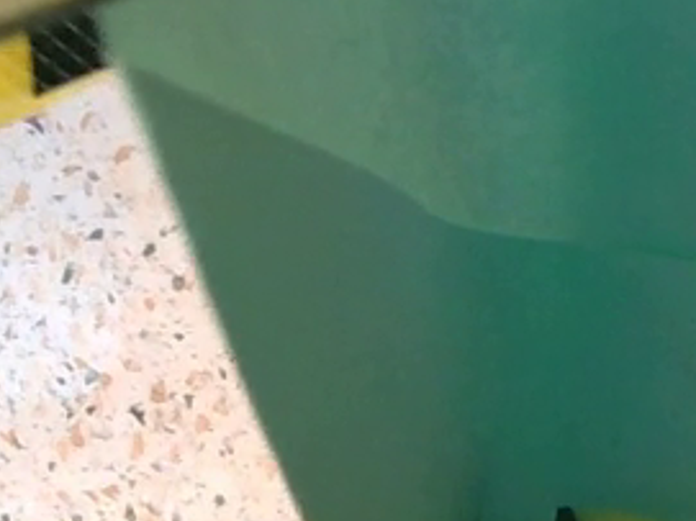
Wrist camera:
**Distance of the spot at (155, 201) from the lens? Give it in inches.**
approx. 5.4 in

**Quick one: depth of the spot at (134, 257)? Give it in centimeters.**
approx. 14.0 cm

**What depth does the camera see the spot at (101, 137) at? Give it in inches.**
approx. 5.6 in

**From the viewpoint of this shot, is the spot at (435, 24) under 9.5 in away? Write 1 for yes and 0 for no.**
1

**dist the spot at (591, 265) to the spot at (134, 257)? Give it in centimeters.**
approx. 6.6 cm

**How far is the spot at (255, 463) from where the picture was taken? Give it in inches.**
approx. 5.2 in

